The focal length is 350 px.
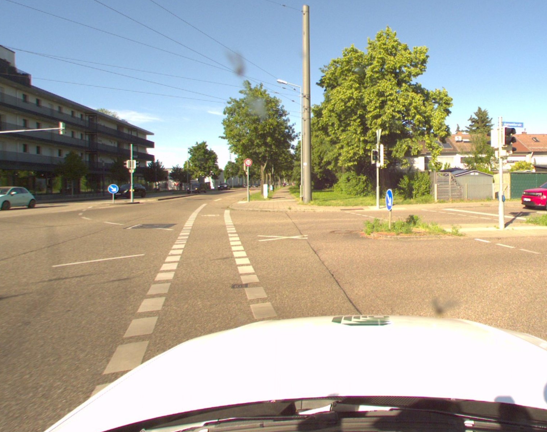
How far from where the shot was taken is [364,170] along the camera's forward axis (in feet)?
97.4

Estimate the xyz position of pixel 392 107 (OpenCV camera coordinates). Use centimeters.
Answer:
(680, -608, 1866)

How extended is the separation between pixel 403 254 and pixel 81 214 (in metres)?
16.5

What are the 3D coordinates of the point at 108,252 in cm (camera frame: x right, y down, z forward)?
(-330, 71, 855)

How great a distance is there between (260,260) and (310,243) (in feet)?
6.57

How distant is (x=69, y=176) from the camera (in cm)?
4510

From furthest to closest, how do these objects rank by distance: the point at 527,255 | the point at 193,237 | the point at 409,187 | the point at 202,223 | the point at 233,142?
the point at 233,142 → the point at 409,187 → the point at 202,223 → the point at 193,237 → the point at 527,255

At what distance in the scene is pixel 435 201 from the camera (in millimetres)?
19473

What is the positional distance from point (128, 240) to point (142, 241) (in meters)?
0.58

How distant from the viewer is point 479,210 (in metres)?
15.1

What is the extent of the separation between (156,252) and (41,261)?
1.93m

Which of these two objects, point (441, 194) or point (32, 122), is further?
point (32, 122)

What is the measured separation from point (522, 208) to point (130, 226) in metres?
17.1

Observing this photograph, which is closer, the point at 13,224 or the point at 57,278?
the point at 57,278

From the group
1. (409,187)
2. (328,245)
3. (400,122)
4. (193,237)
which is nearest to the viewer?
(328,245)

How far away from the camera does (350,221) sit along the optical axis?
41.9 ft

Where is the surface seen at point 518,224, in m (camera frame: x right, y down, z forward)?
(8.18, 0.35, 10.35)

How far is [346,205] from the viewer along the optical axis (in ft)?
66.1

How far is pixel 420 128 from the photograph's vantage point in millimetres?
20141

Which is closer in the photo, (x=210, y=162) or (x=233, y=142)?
(x=233, y=142)

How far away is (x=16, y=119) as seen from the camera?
153 ft

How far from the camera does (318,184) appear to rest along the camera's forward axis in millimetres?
60524

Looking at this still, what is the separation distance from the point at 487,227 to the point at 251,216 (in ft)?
31.8
